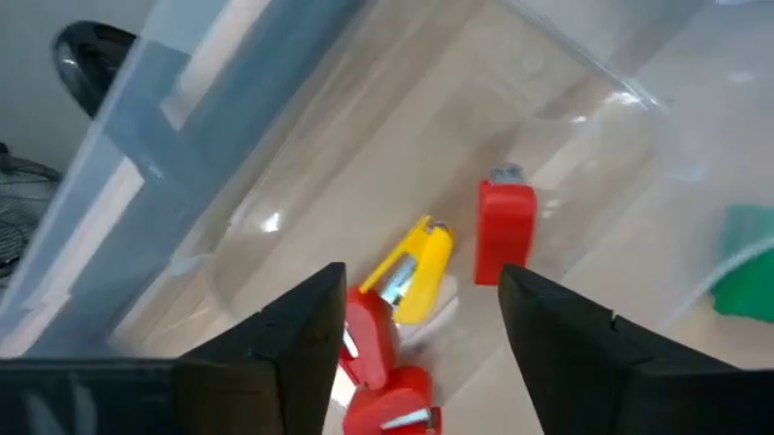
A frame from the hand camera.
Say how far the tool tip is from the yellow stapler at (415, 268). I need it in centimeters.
3.3

